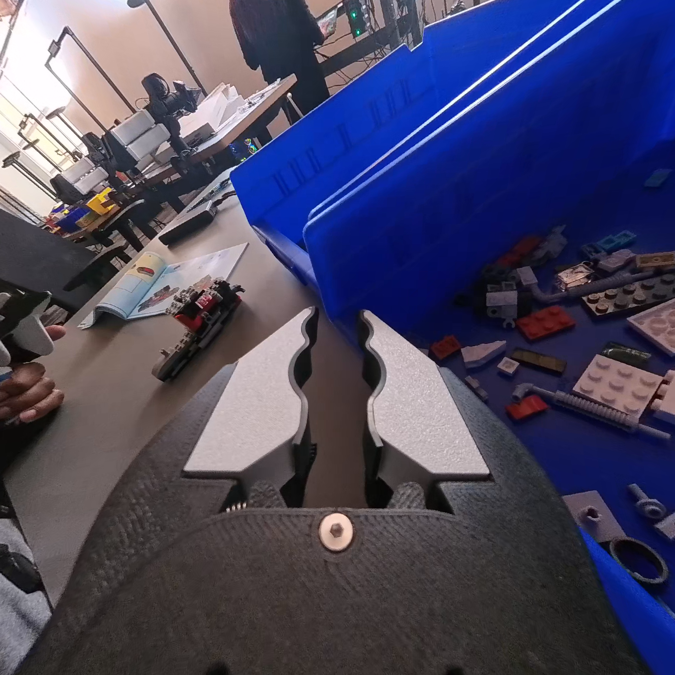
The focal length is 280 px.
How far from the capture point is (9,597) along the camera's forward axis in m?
0.186

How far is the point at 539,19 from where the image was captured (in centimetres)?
23.5

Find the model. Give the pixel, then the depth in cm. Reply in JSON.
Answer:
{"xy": [199, 328], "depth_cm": 29.9}

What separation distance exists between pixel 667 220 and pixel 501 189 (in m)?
0.102

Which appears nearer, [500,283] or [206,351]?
[500,283]

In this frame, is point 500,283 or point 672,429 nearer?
point 672,429

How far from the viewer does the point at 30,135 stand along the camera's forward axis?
463.6cm

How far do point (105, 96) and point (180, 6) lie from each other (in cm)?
143.6

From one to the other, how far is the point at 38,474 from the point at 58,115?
6899 mm

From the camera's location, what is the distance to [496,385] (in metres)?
0.157

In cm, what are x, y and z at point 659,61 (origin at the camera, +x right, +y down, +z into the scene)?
(19.9, -17.0, 17.5)

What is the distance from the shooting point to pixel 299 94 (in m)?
2.123

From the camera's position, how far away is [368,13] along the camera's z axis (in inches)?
76.45

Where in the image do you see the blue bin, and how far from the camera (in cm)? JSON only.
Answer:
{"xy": [365, 256], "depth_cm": 15.9}

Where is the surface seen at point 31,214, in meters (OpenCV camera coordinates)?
(-5.313, -2.137, 4.911)

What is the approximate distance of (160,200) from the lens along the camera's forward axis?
1614 mm

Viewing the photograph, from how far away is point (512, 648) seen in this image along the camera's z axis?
0.039 meters

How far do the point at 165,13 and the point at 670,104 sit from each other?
5.227 meters

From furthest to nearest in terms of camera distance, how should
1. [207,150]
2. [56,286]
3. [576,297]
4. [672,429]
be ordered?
[207,150] > [56,286] > [576,297] > [672,429]

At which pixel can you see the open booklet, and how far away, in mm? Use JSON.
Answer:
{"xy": [164, 284], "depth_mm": 467}
